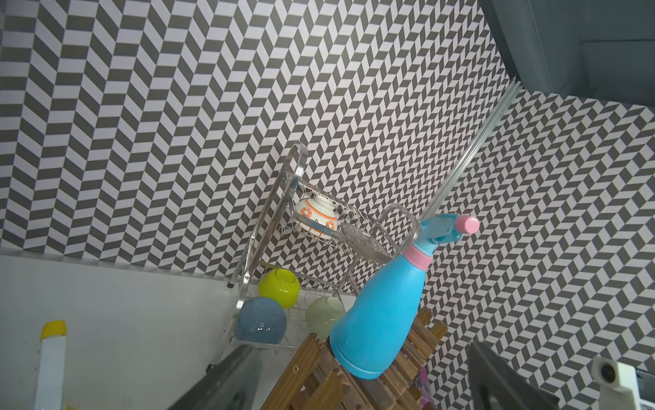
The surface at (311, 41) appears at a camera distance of 0.479 meters.
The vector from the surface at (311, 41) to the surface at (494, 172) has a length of 0.663 meters.
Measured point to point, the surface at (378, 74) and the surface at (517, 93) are 0.520 meters apart.
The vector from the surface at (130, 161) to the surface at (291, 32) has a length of 0.394 meters.
